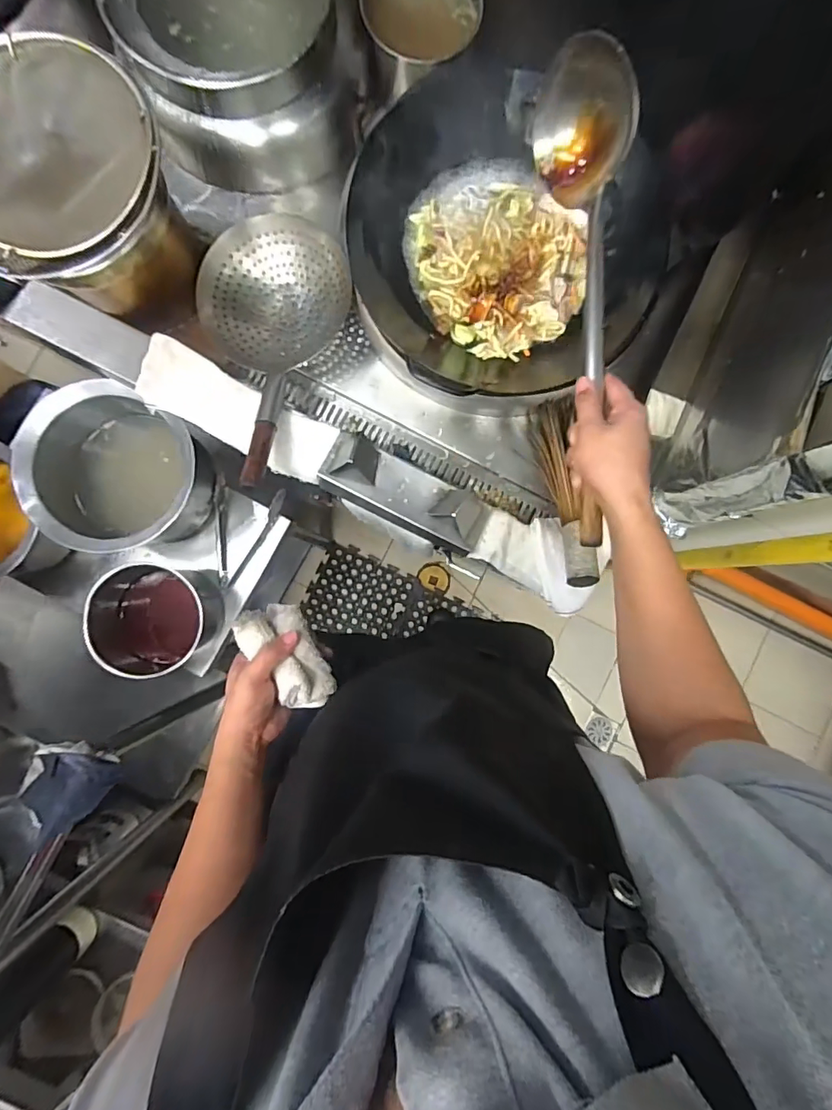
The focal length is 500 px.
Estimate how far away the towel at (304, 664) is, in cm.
54.6
